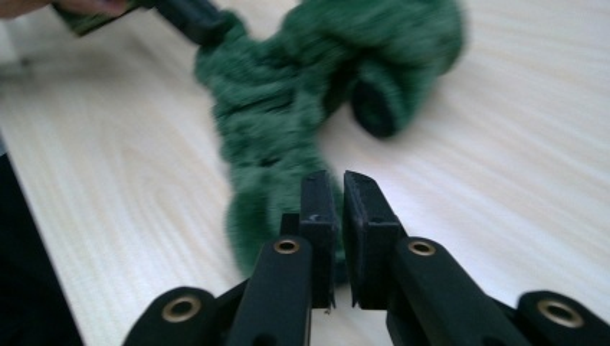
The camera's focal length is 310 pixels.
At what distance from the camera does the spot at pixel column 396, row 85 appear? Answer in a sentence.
The spot at pixel column 396, row 85 sits about 188 millimeters away.
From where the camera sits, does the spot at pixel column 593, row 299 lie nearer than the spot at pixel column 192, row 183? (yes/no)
yes
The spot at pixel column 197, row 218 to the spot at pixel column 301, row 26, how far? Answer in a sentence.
My estimate is 132 millimeters.
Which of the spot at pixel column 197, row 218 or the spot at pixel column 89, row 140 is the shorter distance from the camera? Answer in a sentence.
The spot at pixel column 197, row 218 is in front.
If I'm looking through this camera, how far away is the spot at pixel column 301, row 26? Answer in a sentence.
I'd estimate 188 millimeters.
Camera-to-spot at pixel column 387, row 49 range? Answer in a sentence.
The spot at pixel column 387, row 49 sits about 178 millimeters away.
